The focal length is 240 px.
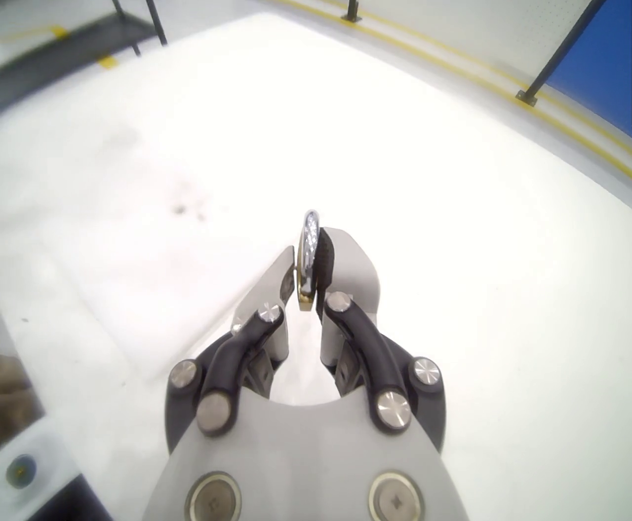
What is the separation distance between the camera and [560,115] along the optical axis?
4.457ft

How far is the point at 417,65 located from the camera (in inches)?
60.46

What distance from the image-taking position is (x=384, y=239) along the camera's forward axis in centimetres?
23.9

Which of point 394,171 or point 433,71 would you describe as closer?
point 394,171

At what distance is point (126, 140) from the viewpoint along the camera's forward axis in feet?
0.939

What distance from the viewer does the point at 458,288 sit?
0.719 ft

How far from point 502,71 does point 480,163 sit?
1.956 m

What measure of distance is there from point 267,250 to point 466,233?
206 millimetres

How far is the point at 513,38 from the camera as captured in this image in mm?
1320

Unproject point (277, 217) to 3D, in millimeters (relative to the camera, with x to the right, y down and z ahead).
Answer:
(-35, -34, 245)

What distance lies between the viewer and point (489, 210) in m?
0.259

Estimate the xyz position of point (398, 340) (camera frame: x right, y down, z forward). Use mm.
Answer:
(73, 76, 199)

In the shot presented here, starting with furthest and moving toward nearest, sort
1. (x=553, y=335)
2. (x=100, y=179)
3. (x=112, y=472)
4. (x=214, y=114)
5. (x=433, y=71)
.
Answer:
(x=433, y=71), (x=214, y=114), (x=100, y=179), (x=553, y=335), (x=112, y=472)

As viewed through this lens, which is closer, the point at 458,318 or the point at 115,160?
the point at 458,318

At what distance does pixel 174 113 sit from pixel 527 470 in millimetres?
523

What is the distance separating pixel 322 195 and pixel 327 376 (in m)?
0.175

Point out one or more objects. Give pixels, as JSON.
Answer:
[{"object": "brass padlock", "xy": [306, 286]}]

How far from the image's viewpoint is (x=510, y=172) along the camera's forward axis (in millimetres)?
285
